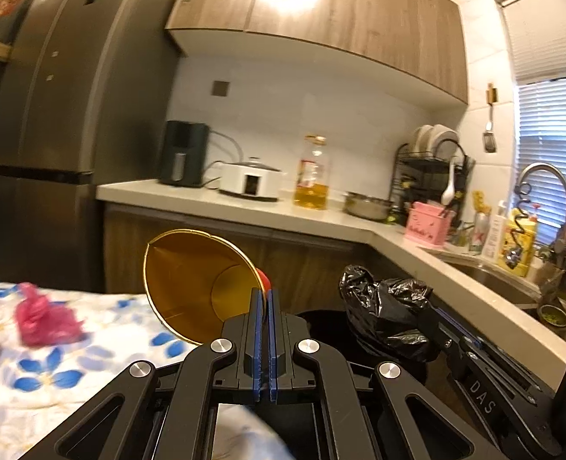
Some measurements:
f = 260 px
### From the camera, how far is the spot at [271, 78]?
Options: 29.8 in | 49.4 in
49.4 in

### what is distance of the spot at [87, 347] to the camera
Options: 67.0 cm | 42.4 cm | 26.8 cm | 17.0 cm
26.8 cm

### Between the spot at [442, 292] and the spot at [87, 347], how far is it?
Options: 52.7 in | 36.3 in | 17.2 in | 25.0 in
25.0 in

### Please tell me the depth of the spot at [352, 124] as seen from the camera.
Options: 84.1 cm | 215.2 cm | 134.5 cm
134.5 cm

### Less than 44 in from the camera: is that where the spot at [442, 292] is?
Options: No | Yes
Yes

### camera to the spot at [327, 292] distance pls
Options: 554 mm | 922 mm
922 mm

